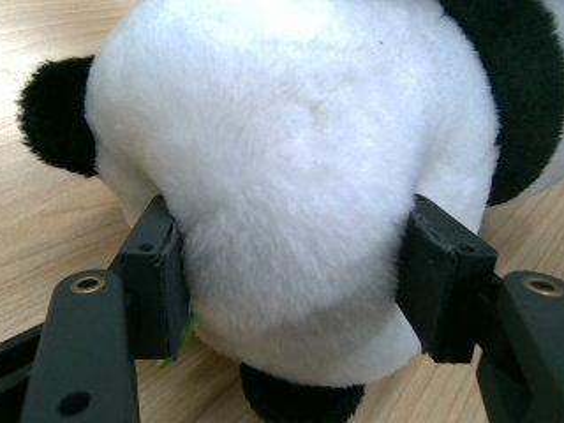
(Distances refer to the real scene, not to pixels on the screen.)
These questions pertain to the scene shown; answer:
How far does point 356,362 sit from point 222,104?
0.260 ft

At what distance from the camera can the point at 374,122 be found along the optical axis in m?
0.095

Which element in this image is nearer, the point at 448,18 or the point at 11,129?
the point at 448,18

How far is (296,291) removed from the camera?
96mm

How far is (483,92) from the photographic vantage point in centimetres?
11.9

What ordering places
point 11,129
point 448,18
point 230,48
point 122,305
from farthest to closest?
point 11,129 > point 448,18 > point 230,48 > point 122,305

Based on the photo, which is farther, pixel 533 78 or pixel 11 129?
pixel 11 129

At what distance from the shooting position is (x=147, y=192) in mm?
110

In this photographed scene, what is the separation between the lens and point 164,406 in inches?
4.79

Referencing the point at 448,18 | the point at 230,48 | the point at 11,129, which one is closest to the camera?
the point at 230,48

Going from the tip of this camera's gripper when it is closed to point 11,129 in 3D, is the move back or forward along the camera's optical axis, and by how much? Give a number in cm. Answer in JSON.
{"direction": "forward", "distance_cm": 5.2}

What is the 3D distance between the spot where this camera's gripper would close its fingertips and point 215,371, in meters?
0.058

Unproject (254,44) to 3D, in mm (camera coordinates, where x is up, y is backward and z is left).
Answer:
(40, -90, 7)

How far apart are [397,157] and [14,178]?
0.498ft

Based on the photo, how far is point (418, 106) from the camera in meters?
0.101

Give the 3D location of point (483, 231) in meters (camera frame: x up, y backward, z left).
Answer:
(-0.012, -0.228, -0.114)

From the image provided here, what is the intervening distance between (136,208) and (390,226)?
7.9cm

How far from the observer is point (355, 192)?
3.65 inches

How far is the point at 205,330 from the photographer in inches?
4.41

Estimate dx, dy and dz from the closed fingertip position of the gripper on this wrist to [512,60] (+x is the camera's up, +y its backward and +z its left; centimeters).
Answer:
(5.3, -0.6, -6.9)

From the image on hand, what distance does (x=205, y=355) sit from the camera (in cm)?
13.6

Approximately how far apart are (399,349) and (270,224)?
6.0 cm

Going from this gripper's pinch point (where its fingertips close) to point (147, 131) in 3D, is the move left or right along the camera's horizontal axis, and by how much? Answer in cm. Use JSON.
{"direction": "left", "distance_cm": 3.4}

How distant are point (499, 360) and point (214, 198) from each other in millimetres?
66

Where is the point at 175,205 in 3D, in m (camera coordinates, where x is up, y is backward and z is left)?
(0.001, -0.084, 0.024)

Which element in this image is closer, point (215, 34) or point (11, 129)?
point (215, 34)
